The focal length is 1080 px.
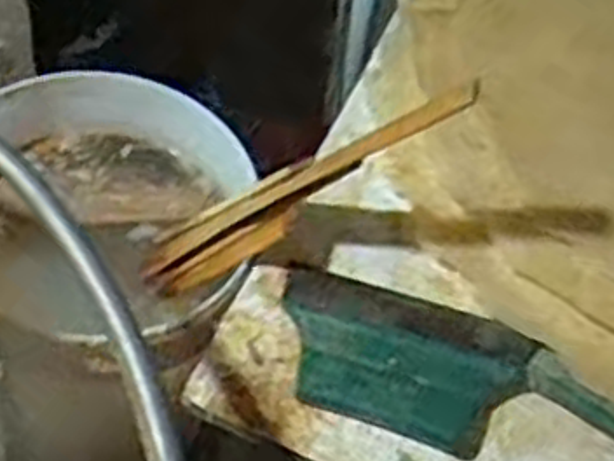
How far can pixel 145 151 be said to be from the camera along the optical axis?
0.994m

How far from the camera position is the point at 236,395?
0.785 meters

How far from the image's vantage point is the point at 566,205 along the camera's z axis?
3.035ft

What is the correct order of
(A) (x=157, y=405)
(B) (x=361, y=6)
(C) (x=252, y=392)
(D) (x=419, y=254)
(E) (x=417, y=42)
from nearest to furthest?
(A) (x=157, y=405) → (C) (x=252, y=392) → (D) (x=419, y=254) → (E) (x=417, y=42) → (B) (x=361, y=6)

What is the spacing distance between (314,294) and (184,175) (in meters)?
0.209

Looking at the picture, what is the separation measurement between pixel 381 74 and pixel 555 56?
162mm

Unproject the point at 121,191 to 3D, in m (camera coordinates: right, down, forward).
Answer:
(-0.167, -0.035, 0.966)

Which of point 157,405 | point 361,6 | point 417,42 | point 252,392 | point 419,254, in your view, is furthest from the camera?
point 361,6

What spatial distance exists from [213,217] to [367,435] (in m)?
0.237

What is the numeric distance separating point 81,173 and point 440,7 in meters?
0.362

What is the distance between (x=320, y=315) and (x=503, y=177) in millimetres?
209

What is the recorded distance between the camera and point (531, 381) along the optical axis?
82.9cm

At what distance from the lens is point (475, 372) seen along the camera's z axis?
2.720 ft

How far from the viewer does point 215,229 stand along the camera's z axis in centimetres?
91.2

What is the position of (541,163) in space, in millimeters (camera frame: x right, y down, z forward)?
(196, -56, 931)

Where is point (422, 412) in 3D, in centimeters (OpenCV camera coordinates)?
(8.4, 13.3, 79.8)

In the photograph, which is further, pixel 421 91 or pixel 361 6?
pixel 361 6

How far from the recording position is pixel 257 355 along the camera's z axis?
0.816 m

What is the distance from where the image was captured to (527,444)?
80.7 cm

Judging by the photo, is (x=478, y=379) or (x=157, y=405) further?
(x=478, y=379)

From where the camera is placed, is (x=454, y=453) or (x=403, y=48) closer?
(x=454, y=453)

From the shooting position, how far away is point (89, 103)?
3.215 feet

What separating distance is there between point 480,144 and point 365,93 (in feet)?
0.424
